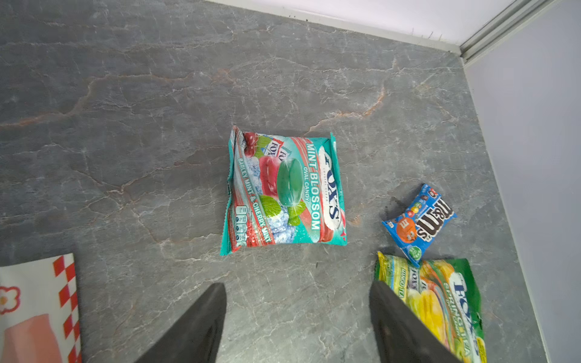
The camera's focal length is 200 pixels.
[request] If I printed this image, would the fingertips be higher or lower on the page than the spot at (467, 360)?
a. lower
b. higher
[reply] b. higher
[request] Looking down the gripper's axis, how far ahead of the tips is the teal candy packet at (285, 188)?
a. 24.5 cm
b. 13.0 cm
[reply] b. 13.0 cm
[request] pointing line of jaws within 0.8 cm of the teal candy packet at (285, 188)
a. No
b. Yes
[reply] a. No
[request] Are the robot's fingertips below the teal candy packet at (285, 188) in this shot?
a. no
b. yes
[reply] b. yes
